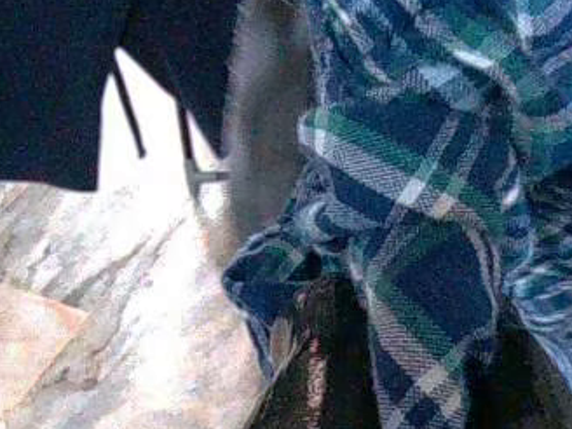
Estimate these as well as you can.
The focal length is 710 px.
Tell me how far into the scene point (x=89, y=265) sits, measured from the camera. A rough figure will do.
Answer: Judging by eye, point (x=89, y=265) is 45 in from the camera.
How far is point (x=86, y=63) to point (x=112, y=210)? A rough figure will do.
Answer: The actual distance between point (x=86, y=63) and point (x=112, y=210) is close to 25 in.
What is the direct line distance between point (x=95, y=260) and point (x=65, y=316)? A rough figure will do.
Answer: Point (x=65, y=316) lies at a distance from point (x=95, y=260) of about 5 in.
